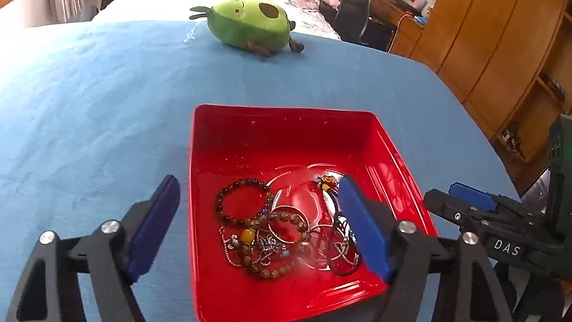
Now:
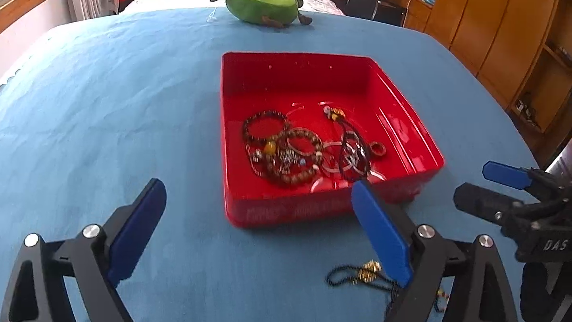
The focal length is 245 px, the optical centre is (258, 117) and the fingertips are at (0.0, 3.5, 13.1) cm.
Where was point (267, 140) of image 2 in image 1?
[246, 225]
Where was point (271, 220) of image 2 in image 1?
out of view
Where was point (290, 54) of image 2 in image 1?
[279, 110]
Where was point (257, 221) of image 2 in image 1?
out of view
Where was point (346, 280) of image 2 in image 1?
out of view
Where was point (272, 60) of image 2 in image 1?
[256, 115]
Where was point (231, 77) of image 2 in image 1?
[204, 134]
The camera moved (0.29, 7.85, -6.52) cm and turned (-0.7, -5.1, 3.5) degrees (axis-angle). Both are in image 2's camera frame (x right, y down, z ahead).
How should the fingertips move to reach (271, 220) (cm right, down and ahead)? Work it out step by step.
In image 1: out of view, so can't triangulate
Depth by eye ≈ 22.1 cm
Right of the camera ≈ 1.2 cm
Down from the camera ≈ 10.0 cm
Offset = (right, down, depth) - fingertips = (1.2, 10.0, 22.1) - (0.0, 3.5, 13.1) = (1.2, 6.5, 9.0) cm
Would the fingertips close on that exact spot? no
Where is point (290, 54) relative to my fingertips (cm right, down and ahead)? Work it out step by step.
In image 1: (279, 110)
Lens distortion: small
Without the rotation = (279, 110) rotated by (0.7, 5.1, -3.5) degrees = (301, 105)
Disparity in y = 105 - 54 = 51 px
Pixels from centre = 105 - 117 = -12 px
Depth = (focal length * move down - pixels from centre * move ahead) / disparity = (245 * 7.85 - (-12) * (-6.52)) / 51 = (1923.25 - 78.24) / 51 = 1845.01 / 51 = 36.2 cm
Right of the camera ≈ 4.9 cm
Down from the camera ≈ -9.4 cm
Offset = (right, down, depth) - fingertips = (4.9, -9.4, 36.2) - (0.0, 3.5, 13.1) = (4.9, -12.9, 23.1) cm
Would the fingertips close on that exact spot? no
